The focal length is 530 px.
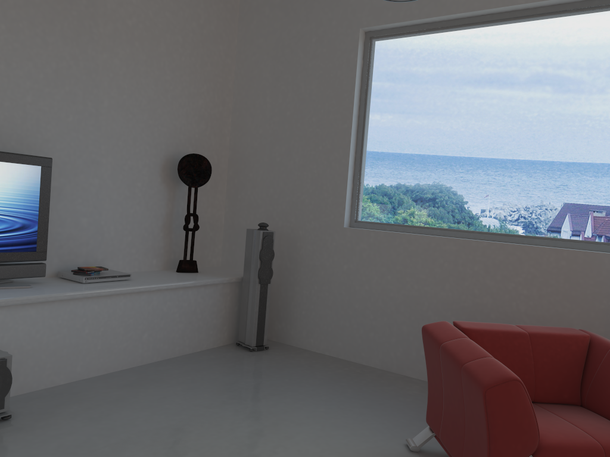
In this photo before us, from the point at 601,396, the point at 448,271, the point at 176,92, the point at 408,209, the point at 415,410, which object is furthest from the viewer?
the point at 176,92

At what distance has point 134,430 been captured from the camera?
119 inches

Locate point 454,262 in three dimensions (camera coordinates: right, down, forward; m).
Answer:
(1.20, 0.27, 4.24)

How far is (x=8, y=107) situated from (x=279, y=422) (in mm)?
2900

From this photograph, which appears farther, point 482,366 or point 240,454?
point 240,454

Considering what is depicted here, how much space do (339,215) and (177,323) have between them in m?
1.72

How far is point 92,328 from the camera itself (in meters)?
3.81

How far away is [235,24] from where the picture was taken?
5.58 meters

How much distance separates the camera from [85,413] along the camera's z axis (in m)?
3.20

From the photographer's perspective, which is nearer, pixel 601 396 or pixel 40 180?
pixel 601 396

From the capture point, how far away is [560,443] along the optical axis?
236 cm

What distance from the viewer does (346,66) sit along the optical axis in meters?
4.83

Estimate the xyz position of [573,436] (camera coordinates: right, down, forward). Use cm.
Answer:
(123, 96, 243)

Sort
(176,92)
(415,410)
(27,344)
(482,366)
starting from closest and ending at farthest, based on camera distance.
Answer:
(482,366) → (27,344) → (415,410) → (176,92)

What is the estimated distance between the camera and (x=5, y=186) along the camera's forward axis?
3.58 meters

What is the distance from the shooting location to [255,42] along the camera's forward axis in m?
5.46

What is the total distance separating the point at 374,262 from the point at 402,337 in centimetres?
68

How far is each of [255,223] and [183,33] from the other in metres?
1.96

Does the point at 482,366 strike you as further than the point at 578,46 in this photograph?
No

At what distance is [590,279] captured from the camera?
368 centimetres

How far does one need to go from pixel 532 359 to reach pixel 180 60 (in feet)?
13.0

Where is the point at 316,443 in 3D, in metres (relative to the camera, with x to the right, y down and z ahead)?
(0.07, 1.24, 3.04)

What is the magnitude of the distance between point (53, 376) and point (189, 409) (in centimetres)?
100
